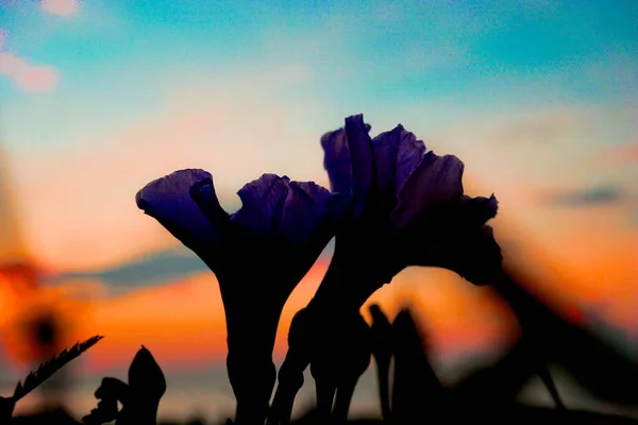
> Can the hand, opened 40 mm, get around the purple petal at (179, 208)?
Yes.
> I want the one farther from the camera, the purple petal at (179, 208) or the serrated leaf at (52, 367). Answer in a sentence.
The purple petal is the more distant one.
